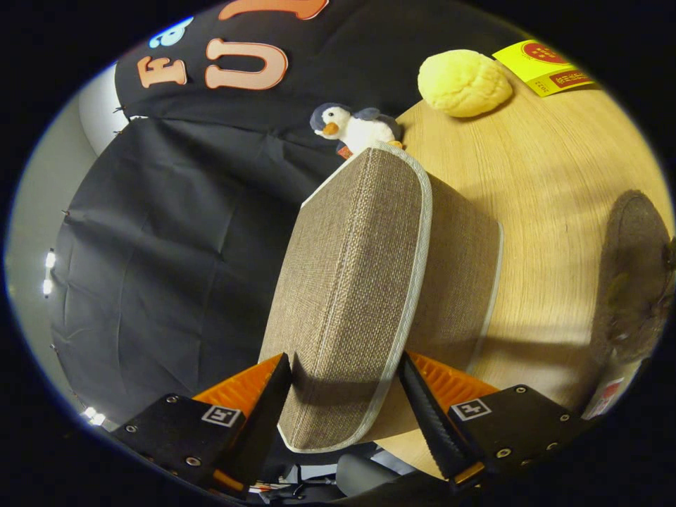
[INFO] the spot at (315, 260) distance from viewpoint: 16cm
[INFO] the small penguin plush at (352, 127) depth: 44cm
[INFO] the spot at (413, 235) camera range: 13cm
